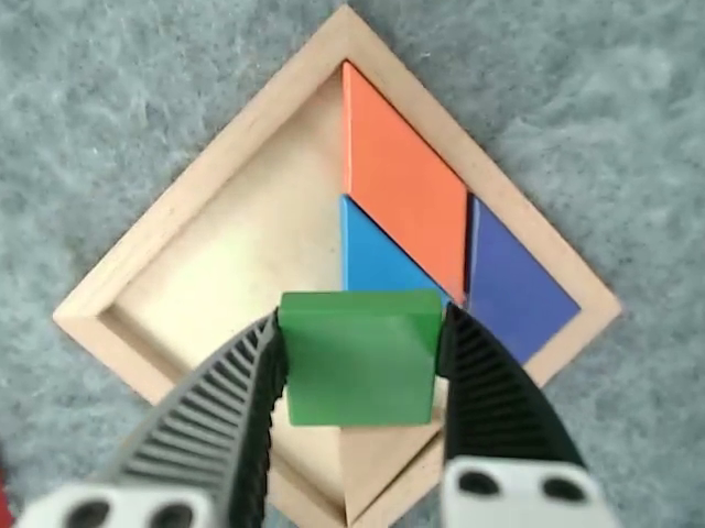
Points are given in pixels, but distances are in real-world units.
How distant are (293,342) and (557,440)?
0.200ft

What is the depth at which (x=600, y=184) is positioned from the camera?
0.506 ft

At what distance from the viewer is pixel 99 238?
150 mm

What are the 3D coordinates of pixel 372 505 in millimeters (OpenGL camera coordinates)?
(7, -80, -167)

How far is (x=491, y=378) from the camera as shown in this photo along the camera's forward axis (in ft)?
0.322

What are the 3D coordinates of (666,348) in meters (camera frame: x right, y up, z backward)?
(0.104, -0.027, -0.165)

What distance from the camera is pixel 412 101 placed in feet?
0.456

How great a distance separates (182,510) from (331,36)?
119 mm

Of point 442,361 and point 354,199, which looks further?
point 354,199

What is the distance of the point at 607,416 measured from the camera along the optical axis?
16.8 cm

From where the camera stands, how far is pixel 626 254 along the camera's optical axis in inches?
6.24

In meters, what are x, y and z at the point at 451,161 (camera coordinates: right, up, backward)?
(0.028, 0.030, -0.142)

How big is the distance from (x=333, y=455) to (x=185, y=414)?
0.086 m

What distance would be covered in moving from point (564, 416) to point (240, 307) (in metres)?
0.113

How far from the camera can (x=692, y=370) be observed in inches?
6.55

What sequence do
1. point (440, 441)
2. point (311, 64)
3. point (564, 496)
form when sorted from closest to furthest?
point (564, 496) → point (311, 64) → point (440, 441)

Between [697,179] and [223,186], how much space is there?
0.146 metres

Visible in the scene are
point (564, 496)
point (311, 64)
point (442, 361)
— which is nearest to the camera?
point (564, 496)

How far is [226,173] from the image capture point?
14.6 centimetres

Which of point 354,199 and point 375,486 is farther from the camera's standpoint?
point 375,486

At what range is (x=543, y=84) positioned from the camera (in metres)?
0.148

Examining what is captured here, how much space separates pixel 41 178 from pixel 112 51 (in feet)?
0.140

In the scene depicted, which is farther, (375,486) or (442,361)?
(375,486)
